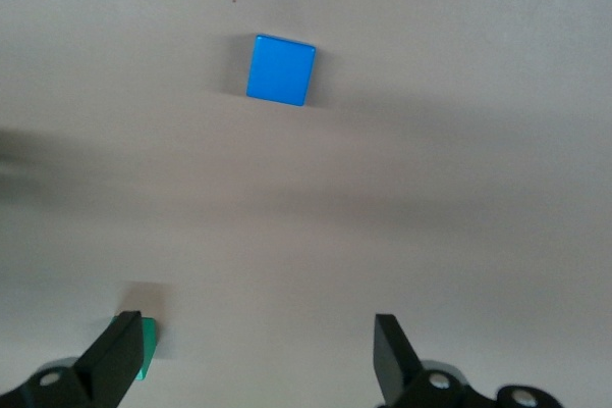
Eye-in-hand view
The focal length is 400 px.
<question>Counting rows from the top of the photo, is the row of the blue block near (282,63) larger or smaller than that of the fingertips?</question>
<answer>Smaller.</answer>
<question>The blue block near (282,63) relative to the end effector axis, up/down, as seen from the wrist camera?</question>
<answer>Up by 5.3 inches.</answer>
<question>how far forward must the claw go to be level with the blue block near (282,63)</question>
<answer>6.9 inches.</answer>
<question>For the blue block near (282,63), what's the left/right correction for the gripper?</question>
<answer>Right by 0.3 inches.</answer>
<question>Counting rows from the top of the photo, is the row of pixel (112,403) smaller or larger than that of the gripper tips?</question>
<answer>Larger.</answer>
